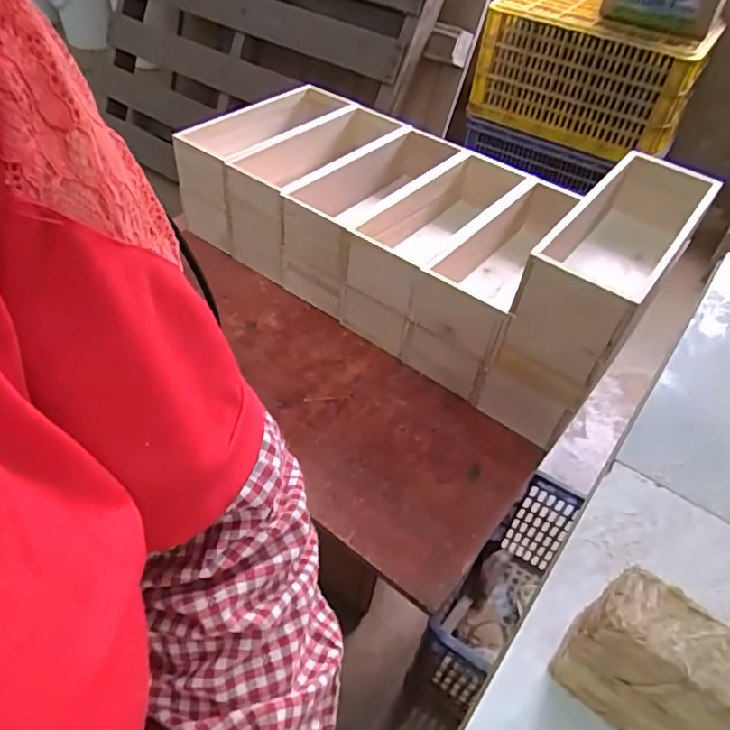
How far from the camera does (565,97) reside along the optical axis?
5.672ft

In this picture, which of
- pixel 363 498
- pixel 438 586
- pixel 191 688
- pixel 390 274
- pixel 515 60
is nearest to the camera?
pixel 191 688

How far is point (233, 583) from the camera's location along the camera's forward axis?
26.9cm

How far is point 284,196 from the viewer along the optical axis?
2.872 ft

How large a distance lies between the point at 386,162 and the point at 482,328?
19.23 inches

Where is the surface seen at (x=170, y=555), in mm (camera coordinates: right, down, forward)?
(-96, 94, 280)

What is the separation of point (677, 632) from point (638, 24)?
173.7 cm

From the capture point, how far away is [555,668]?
1.186 feet

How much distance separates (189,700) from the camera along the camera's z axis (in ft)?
0.897

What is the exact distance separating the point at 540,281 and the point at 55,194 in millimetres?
560

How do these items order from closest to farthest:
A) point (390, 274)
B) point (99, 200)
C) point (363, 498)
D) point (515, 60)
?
point (99, 200)
point (363, 498)
point (390, 274)
point (515, 60)

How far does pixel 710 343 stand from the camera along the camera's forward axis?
2.007ft

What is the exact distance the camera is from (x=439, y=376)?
858 mm

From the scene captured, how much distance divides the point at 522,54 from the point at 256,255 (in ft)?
4.040

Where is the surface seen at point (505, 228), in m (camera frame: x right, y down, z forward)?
(0.225, -0.218, 0.930)

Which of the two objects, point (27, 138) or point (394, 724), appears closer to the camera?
point (27, 138)

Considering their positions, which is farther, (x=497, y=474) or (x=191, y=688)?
(x=497, y=474)

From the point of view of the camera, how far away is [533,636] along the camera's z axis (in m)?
0.387

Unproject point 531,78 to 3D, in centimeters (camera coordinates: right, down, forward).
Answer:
(50.3, -87.1, 177.0)

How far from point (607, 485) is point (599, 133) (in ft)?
5.014

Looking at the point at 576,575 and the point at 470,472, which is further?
the point at 470,472

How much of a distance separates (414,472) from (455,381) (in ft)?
0.519

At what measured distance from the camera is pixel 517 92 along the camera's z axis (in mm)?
1830
